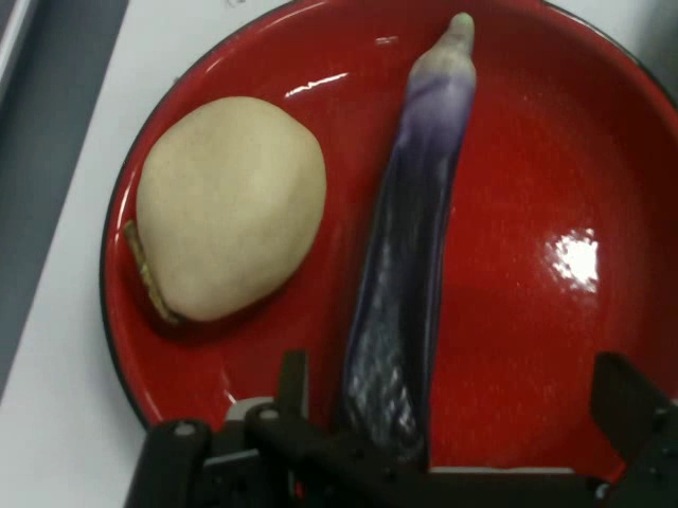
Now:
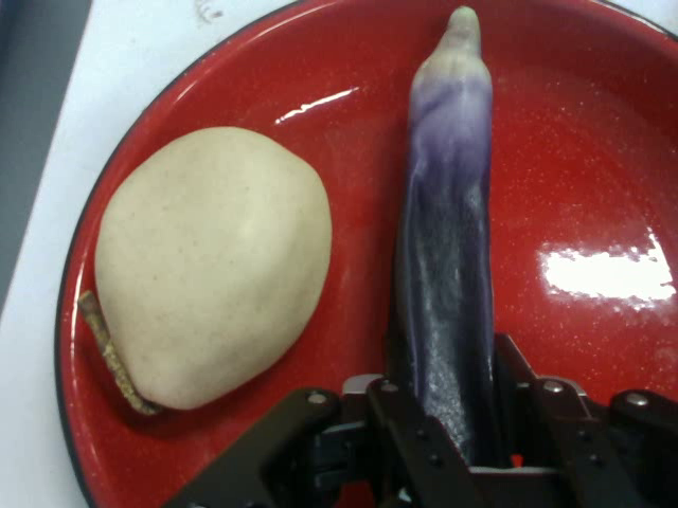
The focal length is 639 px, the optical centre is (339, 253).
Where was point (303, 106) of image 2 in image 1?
[310, 83]
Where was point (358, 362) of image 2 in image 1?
[343, 297]
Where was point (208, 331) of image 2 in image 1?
[223, 258]
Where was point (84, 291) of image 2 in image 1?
[127, 220]
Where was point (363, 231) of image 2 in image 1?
[355, 191]
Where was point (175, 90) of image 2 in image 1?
[204, 65]
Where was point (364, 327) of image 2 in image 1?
[350, 269]
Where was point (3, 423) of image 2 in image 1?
[51, 332]
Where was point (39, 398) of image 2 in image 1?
[82, 313]
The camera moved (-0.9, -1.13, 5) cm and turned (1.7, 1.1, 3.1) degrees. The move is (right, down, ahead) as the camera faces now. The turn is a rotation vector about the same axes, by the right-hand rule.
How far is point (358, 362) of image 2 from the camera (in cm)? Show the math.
Same point in image 1: (343, 297)
Lens distortion: small
Corrected for the turn = (343, 297) rotated by (-1.7, -1.1, -3.1) degrees = (334, 316)
Disparity in y = 316 - 362 = -46 px
Pixels from centre = 316 - 253 = 63 px
Depth = (focal length * move down - pixels from centre * move ahead) / disparity = (639 * (-1.13) - 63 * 5) / (-46) = (-722.07 - 315) / (-46) = -1037.07 / (-46) = 22.5 cm
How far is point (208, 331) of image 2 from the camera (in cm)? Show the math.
Same point in image 1: (223, 258)
Lens distortion: small
Corrected for the turn = (223, 258) rotated by (-1.7, -1.1, -3.1) degrees = (211, 284)
Disparity in y = 284 - 331 = -47 px
Pixels from centre = 284 - 253 = 31 px
Depth = (focal length * move down - pixels from centre * move ahead) / disparity = (639 * (-1.13) - 31 * 5) / (-47) = (-722.07 - 155) / (-47) = -877.07 / (-47) = 18.7 cm
